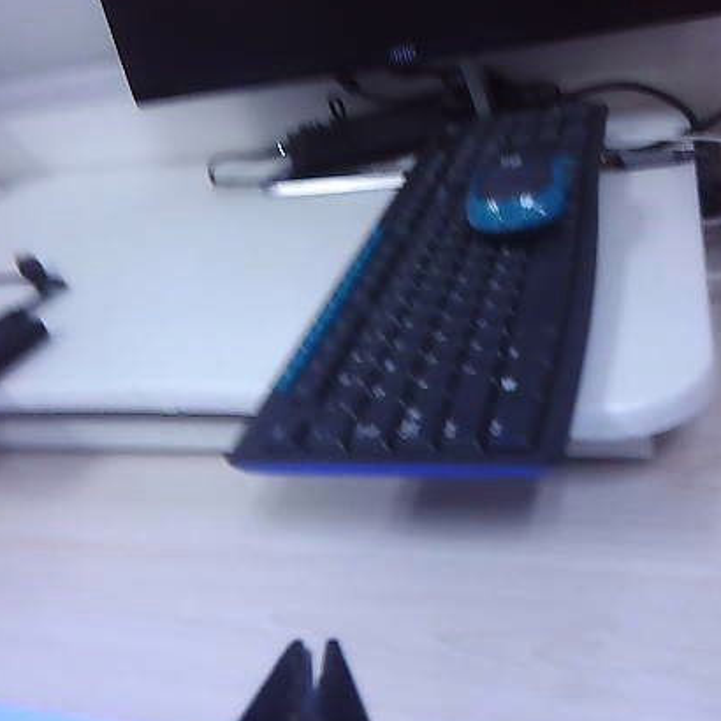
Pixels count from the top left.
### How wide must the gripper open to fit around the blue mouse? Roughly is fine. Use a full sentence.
The span of the blue mouse from edge to edge is 5 centimetres.

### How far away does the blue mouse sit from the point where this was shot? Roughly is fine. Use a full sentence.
The blue mouse lies at roughly 43 centimetres from the camera.

